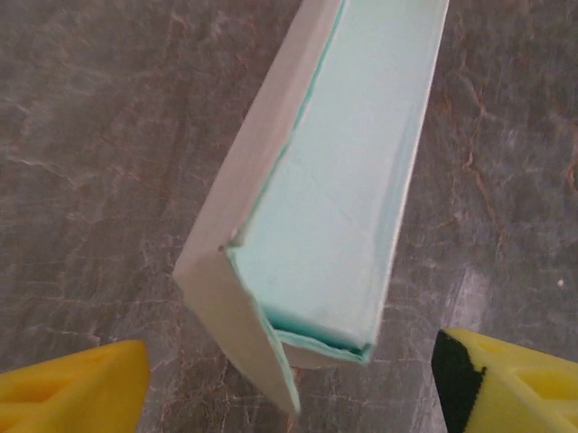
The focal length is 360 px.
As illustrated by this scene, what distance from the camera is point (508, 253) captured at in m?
0.198

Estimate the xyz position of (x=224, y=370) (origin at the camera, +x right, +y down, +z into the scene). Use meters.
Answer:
(-0.028, 0.071, 0.165)

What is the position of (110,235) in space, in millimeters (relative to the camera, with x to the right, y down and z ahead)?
(-91, 10, 185)

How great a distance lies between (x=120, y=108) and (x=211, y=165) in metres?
0.069

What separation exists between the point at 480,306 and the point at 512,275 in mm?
27

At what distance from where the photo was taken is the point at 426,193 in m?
0.209

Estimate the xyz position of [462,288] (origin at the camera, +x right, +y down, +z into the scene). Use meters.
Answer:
(0.095, 0.038, 0.188)

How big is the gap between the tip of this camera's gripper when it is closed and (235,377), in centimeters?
8.4

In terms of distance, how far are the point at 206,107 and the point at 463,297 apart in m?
0.184

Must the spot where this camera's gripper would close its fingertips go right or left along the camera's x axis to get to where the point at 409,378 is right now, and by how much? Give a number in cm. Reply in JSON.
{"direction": "right", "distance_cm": 5.9}

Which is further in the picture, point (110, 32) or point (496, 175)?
point (110, 32)

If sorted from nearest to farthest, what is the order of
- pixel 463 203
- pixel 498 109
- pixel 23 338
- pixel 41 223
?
pixel 23 338 < pixel 41 223 < pixel 463 203 < pixel 498 109

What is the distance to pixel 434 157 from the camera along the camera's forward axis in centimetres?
21.9

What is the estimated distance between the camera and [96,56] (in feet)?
0.750

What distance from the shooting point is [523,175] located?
21.9cm

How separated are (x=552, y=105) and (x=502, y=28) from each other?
0.074 m

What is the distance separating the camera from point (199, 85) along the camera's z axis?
22.6 centimetres

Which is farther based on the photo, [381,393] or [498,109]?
[498,109]

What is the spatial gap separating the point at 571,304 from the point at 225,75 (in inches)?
9.51

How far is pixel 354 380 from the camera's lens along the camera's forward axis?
16.7cm

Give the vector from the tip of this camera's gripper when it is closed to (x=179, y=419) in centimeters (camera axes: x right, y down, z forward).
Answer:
(-4.8, 5.5, 6.2)

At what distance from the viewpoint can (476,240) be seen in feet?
0.655

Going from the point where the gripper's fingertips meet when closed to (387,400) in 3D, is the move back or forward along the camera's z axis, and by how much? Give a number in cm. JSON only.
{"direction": "forward", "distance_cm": 7.1}

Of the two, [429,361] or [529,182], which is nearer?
[429,361]

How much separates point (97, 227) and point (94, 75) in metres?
0.105

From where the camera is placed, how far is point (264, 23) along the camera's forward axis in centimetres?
25.1

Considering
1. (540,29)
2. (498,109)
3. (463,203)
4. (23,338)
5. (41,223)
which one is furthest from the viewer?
(540,29)
